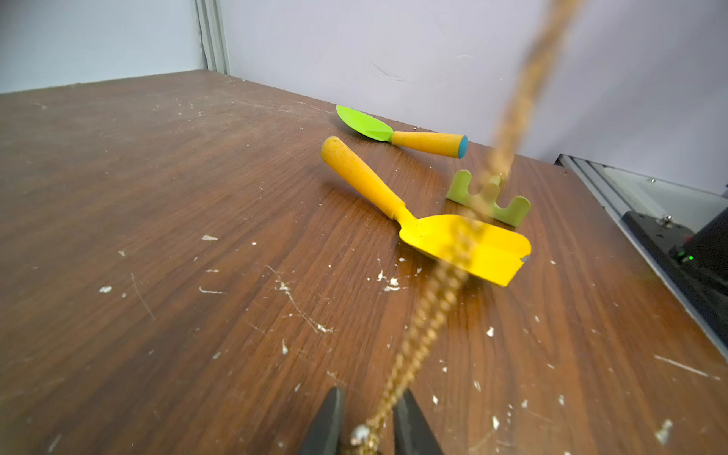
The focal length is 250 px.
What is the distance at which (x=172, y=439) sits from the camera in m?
0.100

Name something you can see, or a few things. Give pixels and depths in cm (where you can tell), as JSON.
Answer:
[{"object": "green leaf-shaped scoop", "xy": [364, 124], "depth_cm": 38.7}, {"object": "jewelry chain", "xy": [429, 311]}, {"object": "yellow spatula", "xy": [465, 249]}]

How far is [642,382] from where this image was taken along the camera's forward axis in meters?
0.150

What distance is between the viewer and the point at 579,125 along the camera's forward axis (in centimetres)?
44.0

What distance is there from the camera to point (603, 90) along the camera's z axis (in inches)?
16.07

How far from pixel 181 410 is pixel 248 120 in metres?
0.349

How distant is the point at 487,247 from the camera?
0.641 feet

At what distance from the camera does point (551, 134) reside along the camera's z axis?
45.9 centimetres

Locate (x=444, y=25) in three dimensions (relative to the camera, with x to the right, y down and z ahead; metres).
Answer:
(0.133, -0.333, 0.421)

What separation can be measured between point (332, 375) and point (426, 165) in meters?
0.277

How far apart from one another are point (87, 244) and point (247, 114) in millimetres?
277

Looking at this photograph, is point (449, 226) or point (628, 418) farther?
point (449, 226)

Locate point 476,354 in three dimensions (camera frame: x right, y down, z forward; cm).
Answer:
(6.5, 6.1, 14.7)

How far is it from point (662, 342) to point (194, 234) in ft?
1.106

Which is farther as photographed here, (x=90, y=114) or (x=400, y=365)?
(x=90, y=114)

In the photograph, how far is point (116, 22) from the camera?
382mm

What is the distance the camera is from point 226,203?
21.3cm
